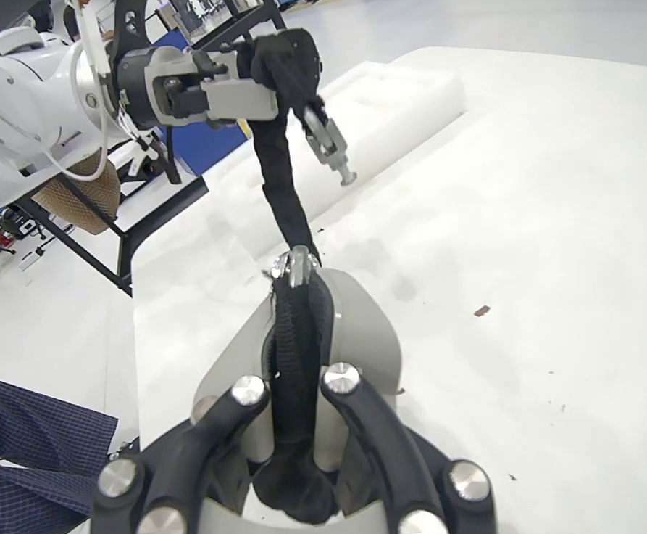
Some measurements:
Depth order question: does pixel (380, 194) come after pixel (557, 20) going away from the camera? Reply YES or NO.
NO
distance camera pixel (633, 71)
Measure in centimeters.
Looks like 33.9 cm.
Range to pixel (359, 350)? Measure in centimeters.
It's about 9.3 cm away.
